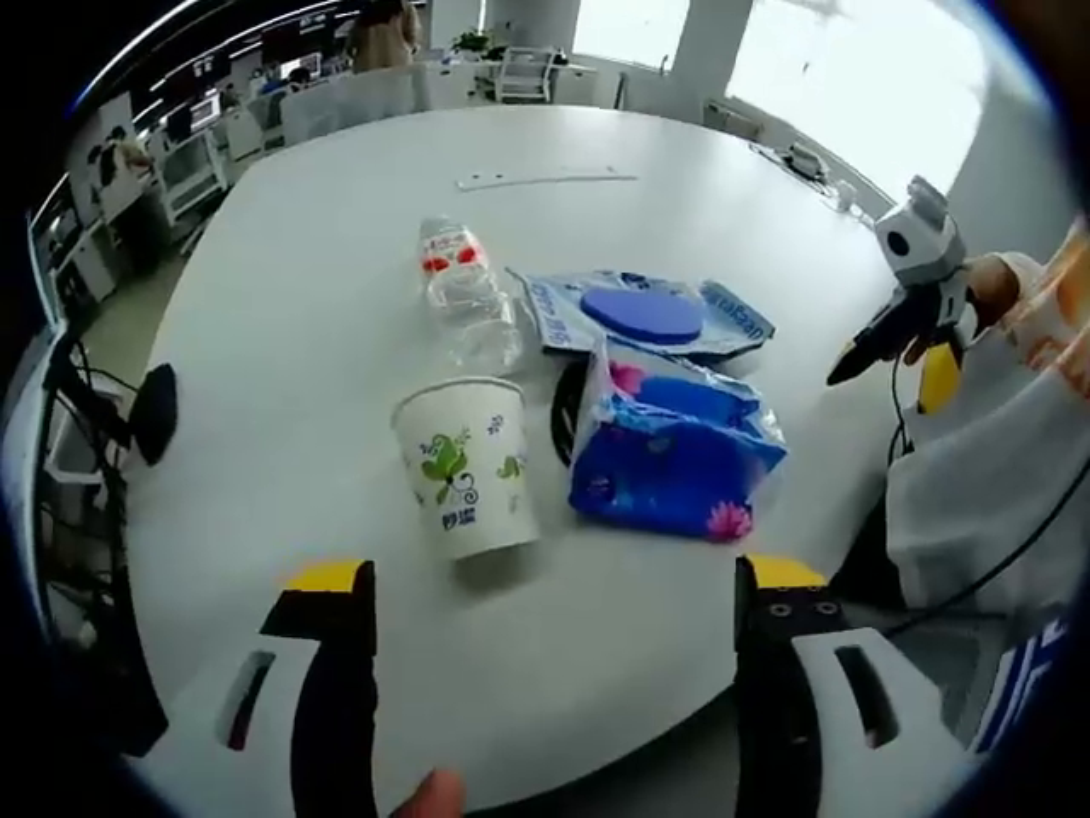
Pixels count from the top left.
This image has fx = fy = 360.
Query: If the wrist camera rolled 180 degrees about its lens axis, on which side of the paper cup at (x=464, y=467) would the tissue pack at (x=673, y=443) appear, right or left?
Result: Left
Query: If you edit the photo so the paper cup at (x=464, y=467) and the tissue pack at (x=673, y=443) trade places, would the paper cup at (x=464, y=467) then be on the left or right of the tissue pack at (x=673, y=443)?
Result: Right
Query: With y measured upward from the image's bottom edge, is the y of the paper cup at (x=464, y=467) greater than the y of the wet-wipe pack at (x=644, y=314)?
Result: No
